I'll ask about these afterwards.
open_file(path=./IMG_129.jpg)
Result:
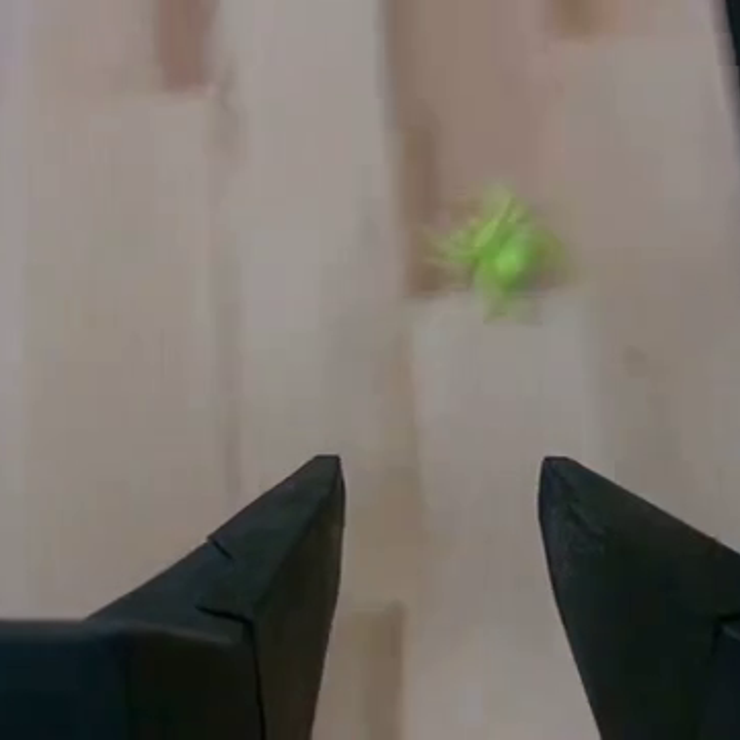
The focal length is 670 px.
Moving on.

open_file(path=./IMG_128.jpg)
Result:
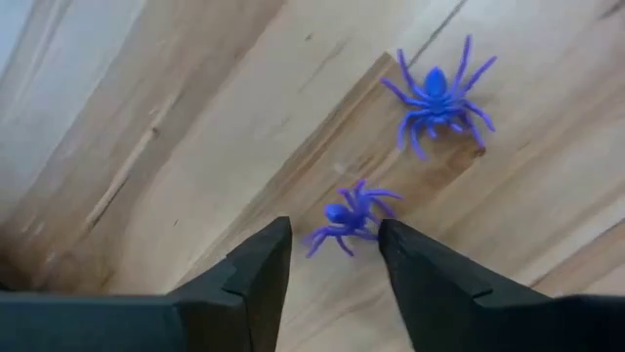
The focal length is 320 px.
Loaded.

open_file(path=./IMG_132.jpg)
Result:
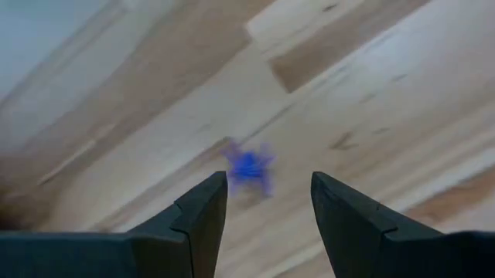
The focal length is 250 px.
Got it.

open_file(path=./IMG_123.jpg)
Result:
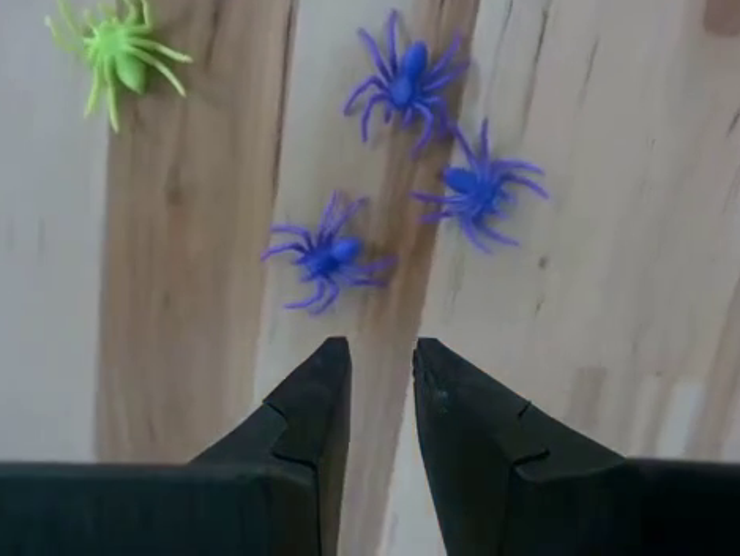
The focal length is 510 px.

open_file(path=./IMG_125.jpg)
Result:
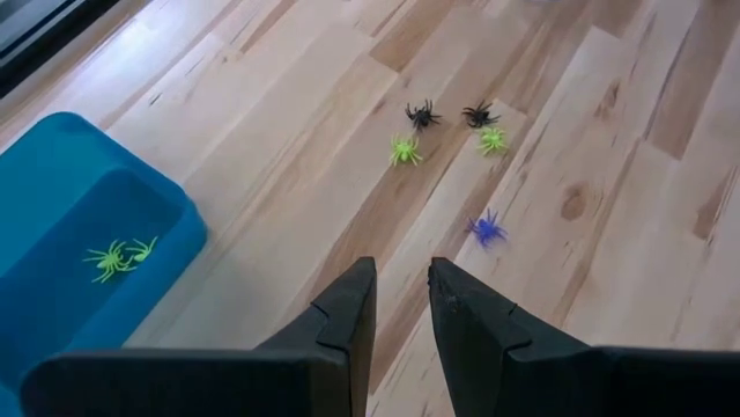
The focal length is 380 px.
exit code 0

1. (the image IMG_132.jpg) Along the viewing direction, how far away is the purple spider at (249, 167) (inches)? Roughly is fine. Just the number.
6
